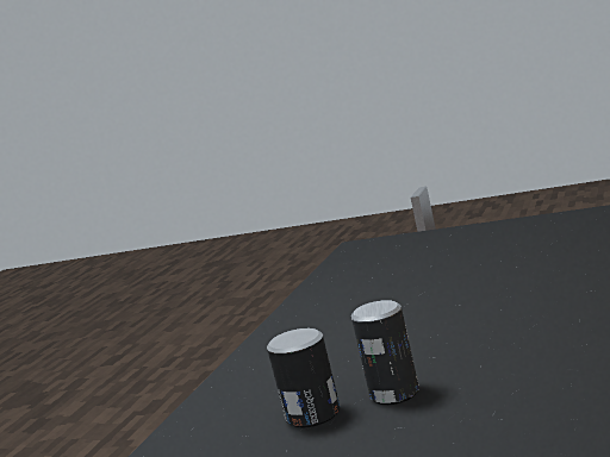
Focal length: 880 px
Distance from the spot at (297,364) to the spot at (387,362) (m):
0.115
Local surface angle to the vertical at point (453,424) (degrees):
90
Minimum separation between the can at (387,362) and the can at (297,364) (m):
0.041
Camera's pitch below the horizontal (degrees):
12
